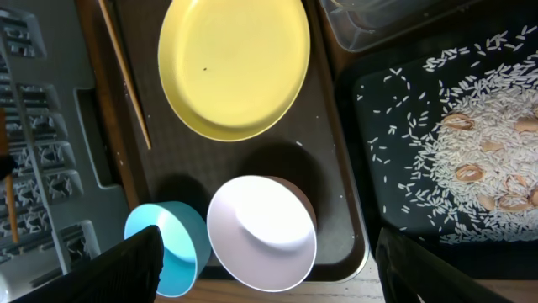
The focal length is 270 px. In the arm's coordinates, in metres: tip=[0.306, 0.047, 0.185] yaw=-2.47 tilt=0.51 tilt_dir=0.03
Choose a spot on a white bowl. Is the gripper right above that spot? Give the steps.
White bowl: pixel (261, 214)
Where the gripper would land: (344, 165)
Error right in the image ≈ -0.093 m
Error up in the image ≈ -0.066 m
Image right, in the arm's axes = (cos(yaw), sin(yaw)) = (cos(-2.47), sin(-2.47)) = (-0.783, -0.622)
Image up, in the arm's axes = (-sin(yaw), cos(yaw)) = (0.622, -0.783)
Move = error right × image right + error up × image up = -0.093 × (-0.783, -0.622) + (-0.066) × (0.622, -0.783) = (0.032, 0.110) m
New position = tip + move = (0.306, 0.047) + (0.032, 0.110) = (0.338, 0.157) m
Length of the move = √(0.032² + 0.110²) = 0.115 m
Lined up (within 0.02 m)? 0.115 ≥ 0.02, so no
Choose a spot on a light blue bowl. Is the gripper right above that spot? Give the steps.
Light blue bowl: pixel (178, 220)
Where the gripper would land: (344, 165)
Error right in the image ≈ -0.177 m
Error up in the image ≈ -0.072 m
Image right, in the arm's axes = (cos(yaw), sin(yaw)) = (cos(-2.47), sin(-2.47)) = (-0.783, -0.622)
Image up, in the arm's axes = (-sin(yaw), cos(yaw)) = (0.622, -0.783)
Move = error right × image right + error up × image up = -0.177 × (-0.783, -0.622) + (-0.072) × (0.622, -0.783) = (0.094, 0.166) m
New position = tip + move = (0.306, 0.047) + (0.094, 0.166) = (0.400, 0.213) m
Length of the move = √(0.094² + 0.166²) = 0.191 m
Lined up (within 0.02 m)? 0.191 ≥ 0.02, so no
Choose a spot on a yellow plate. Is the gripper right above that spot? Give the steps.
Yellow plate: pixel (234, 42)
Where the gripper would land: (344, 165)
Error right in the image ≈ -0.125 m
Error up in the image ≈ 0.125 m
Image right, in the arm's axes = (cos(yaw), sin(yaw)) = (cos(-2.47), sin(-2.47)) = (-0.783, -0.622)
Image up, in the arm's axes = (-sin(yaw), cos(yaw)) = (0.622, -0.783)
Move = error right × image right + error up × image up = -0.125 × (-0.783, -0.622) + 0.125 × (0.622, -0.783) = (0.176, -0.020) m
New position = tip + move = (0.306, 0.047) + (0.176, -0.020) = (0.482, 0.027) m
Length of the move = √(0.176² + (-0.020)²) = 0.177 m
Lined up (within 0.02 m)? 0.177 ≥ 0.02, so no
